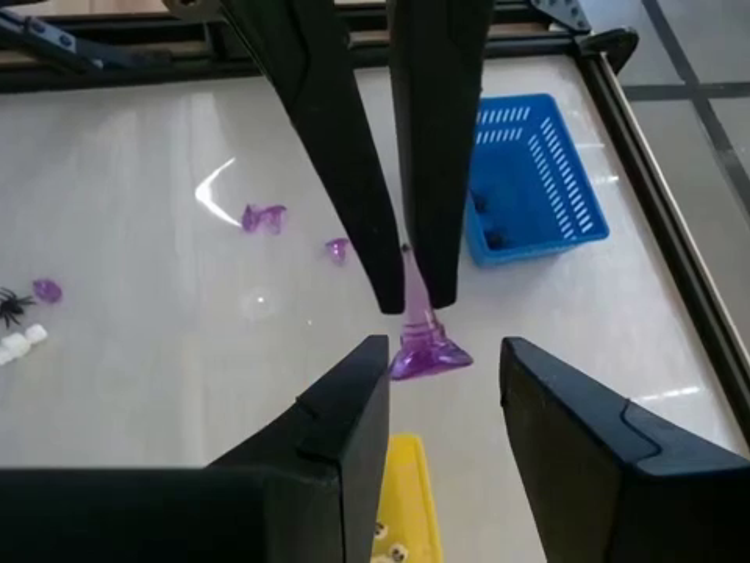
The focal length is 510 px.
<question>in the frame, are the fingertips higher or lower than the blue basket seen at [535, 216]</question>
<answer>lower</answer>
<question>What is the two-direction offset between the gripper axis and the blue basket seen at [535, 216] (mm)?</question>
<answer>right 106, down 57</answer>
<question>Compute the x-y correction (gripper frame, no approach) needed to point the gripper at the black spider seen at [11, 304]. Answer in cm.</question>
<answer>left 31.0, down 9.5</answer>
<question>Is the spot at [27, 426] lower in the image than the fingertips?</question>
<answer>yes</answer>
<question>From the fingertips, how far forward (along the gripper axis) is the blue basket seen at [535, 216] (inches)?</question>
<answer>14.7</answer>
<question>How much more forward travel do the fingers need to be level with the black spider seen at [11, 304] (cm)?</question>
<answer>25.0</answer>
